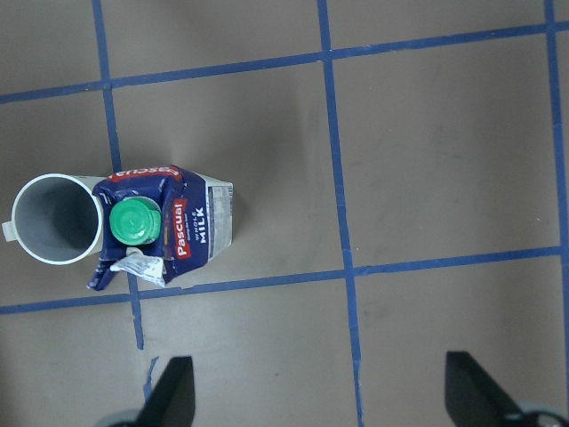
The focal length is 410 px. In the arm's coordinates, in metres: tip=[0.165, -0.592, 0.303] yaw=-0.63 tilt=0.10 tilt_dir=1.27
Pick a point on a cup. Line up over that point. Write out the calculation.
Cup: pixel (56, 224)
Where the gripper would land: (307, 261)
Gap right in the picture ≈ -0.259 m
Gap up in the picture ≈ 0.049 m
Picture right, in the arm's axes = (cos(yaw), sin(yaw)) = (cos(-0.63), sin(-0.63)) = (0.808, -0.589)
Picture up, in the arm's axes = (-sin(yaw), cos(yaw)) = (0.589, 0.808)
Move = gap right · picture right + gap up · picture up = -0.259 · (0.808, -0.589) + 0.049 · (0.589, 0.808) = (-0.180, 0.192) m
Goal = tip + move = (0.165, -0.592) + (-0.180, 0.192) = (-0.015, -0.400) m
Length of the move = √((-0.180)² + 0.192²) = 0.263 m
Lined up to begin with (within 0.02 m)? 0.263 ≥ 0.02, so no
